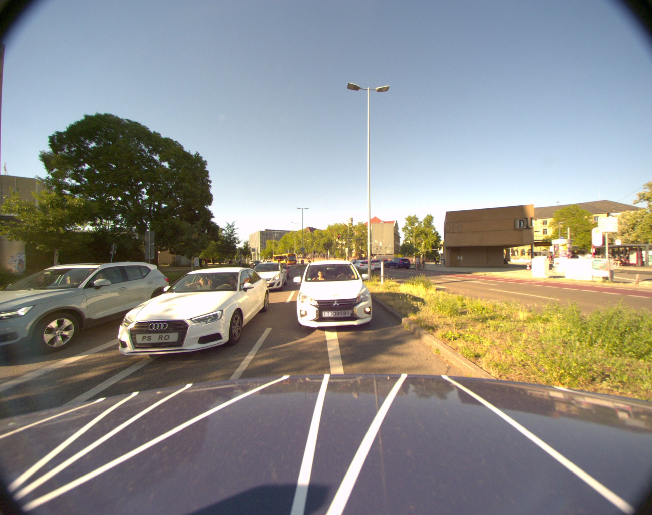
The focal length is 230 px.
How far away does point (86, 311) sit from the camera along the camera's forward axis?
15.6 feet

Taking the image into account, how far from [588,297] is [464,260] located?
26038 millimetres

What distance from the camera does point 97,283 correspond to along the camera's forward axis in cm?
539

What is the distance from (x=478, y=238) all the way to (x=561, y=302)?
945 inches

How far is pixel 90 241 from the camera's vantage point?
11334mm

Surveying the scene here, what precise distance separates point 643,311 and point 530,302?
2.46 m

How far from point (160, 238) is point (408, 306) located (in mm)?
31175

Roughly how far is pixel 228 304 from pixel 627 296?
1437 centimetres

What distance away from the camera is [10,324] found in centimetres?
370

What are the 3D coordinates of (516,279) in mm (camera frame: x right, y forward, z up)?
(12993, 15704, -1344)

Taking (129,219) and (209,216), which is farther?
(209,216)

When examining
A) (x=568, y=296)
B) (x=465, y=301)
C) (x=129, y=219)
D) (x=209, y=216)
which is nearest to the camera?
(x=465, y=301)

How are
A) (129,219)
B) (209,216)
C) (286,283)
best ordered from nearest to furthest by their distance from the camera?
1. (286,283)
2. (129,219)
3. (209,216)

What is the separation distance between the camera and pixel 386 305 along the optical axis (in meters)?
7.18

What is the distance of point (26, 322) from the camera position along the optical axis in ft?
12.5

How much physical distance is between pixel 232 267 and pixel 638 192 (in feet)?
313

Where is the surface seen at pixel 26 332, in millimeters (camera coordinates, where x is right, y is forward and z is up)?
(-4959, 3767, -1189)

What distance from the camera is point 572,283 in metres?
12.3

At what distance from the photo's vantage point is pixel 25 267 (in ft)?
43.8

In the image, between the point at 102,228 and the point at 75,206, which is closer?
the point at 75,206

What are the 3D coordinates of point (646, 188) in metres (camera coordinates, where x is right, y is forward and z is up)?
(78.38, 56.17, 17.41)

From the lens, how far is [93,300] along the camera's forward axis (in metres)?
4.95
